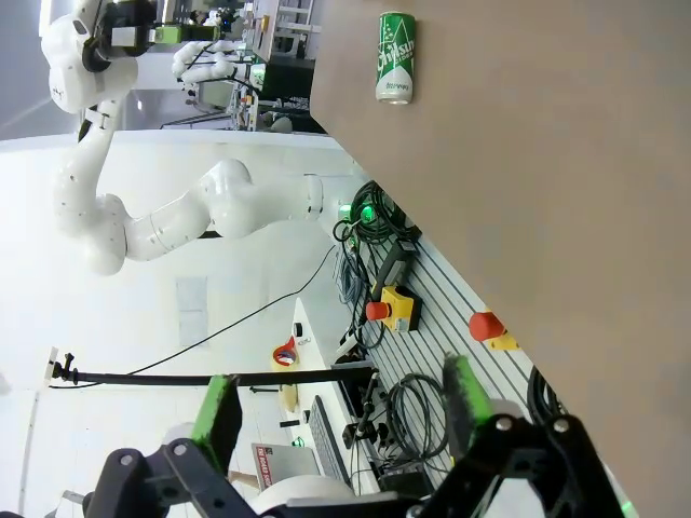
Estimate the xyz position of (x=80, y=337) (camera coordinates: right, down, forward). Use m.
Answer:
(-1.064, 0.270, 1.341)

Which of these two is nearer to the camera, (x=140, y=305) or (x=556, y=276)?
(x=556, y=276)

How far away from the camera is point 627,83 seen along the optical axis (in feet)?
0.78

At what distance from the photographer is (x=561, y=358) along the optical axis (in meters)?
0.35

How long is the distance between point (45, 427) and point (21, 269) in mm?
865

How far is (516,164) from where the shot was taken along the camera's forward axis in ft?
1.38

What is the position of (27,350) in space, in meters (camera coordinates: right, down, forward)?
(-1.391, 0.351, 1.315)

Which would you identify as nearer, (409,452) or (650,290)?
(650,290)

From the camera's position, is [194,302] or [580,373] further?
[194,302]

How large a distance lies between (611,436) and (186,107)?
383.2 centimetres

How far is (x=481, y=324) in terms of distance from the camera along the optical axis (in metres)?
0.47

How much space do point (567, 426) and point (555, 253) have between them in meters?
0.32

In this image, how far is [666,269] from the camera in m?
0.22

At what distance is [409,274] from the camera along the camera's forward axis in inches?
32.88

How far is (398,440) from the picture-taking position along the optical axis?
829 mm

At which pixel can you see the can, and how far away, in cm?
[396,56], 52.8 cm

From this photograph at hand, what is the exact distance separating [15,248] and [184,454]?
152.1 centimetres

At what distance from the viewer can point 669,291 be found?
21.9cm
